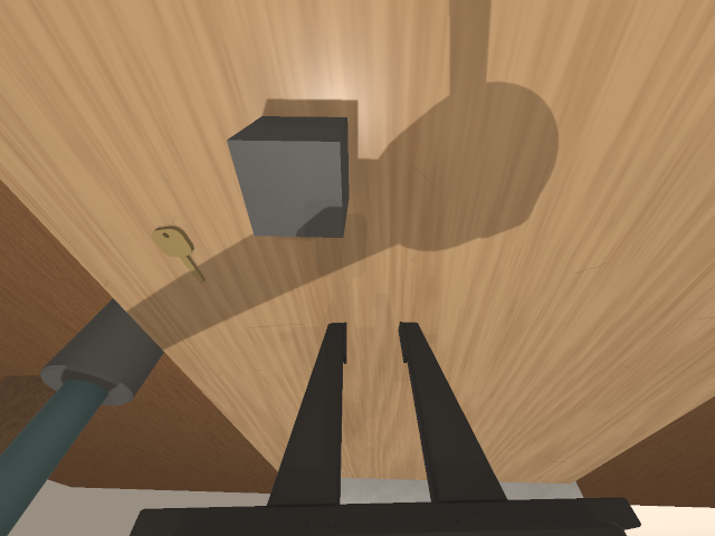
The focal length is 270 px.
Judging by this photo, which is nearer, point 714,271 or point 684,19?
point 684,19

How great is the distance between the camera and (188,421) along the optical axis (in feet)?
6.88

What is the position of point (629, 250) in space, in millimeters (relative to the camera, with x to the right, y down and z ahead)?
(181, -12, 180)

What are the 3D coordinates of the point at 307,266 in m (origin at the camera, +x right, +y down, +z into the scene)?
(-0.037, -0.001, 0.199)

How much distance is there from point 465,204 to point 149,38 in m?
0.17

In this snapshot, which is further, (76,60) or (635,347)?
(635,347)

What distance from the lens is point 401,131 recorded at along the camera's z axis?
0.455 feet

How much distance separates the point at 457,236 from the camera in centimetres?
17.8

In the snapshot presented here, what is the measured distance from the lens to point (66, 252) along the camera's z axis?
1.04m

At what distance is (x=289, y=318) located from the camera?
239mm

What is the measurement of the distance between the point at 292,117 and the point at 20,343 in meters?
2.29

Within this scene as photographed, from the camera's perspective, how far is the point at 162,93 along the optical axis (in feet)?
0.43

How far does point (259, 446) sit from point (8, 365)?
2.29 metres

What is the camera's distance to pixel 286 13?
112mm

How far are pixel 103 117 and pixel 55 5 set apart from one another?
1.67 inches

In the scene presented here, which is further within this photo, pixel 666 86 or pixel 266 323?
pixel 266 323

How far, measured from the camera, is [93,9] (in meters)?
0.11
